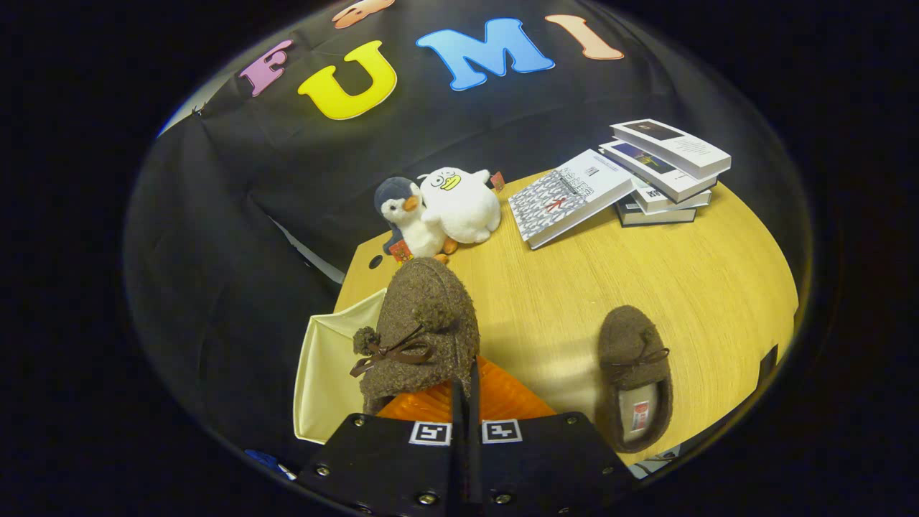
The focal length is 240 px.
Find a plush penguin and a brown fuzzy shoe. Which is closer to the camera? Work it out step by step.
Plush penguin: pixel (464, 209), depth ≈ 46.9 cm
Brown fuzzy shoe: pixel (636, 401), depth ≈ 18.4 cm
Compare the depths: 18.4 < 46.9
Answer: brown fuzzy shoe
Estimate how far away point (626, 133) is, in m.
0.353
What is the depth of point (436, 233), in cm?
50.9
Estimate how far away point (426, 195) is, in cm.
47.9
